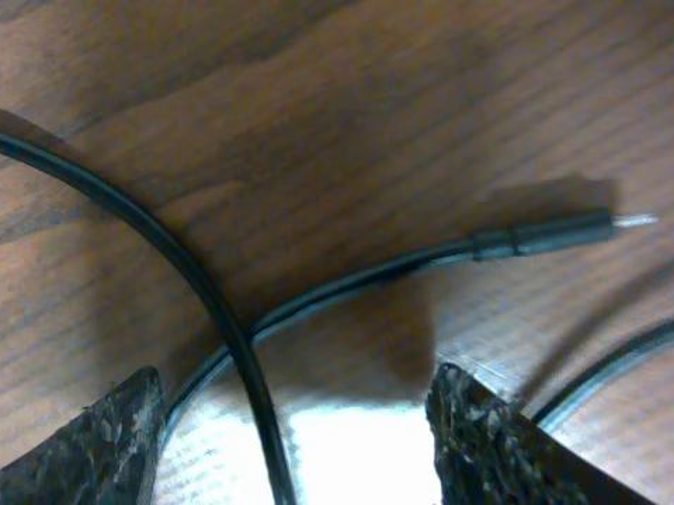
[request] I need the actual distance from the surface at (454, 164) to the surface at (329, 77), not the on-screen one. Report lengths in inches. Digits only.
[reply] 1.2
[request] Estimate the distance between the camera and the surface at (274, 65). Report lengths in inches. Digits only.
[reply] 3.6
[request] Under 6.8 inches from the camera, the surface at (454, 164)? Return a boolean.
[reply] True
[request] Depth reading at the surface at (223, 331) in inches? Digits only.
[reply] 3.8
[request] How much distance lies between the surface at (645, 52) and the surface at (223, 331), point to point in inches? Digits only.
[reply] 4.0
[request] Say the depth of the surface at (329, 77). Report lengths in inches. Digits only.
[reply] 3.6
[request] need distance the surface at (274, 65) to the surface at (254, 314)
Report lengths in inches. Digits only.
[reply] 2.1
[request] Compute the depth of the surface at (635, 267) in camera coordinates. Report lengths in inches. Digits only.
[reply] 4.0
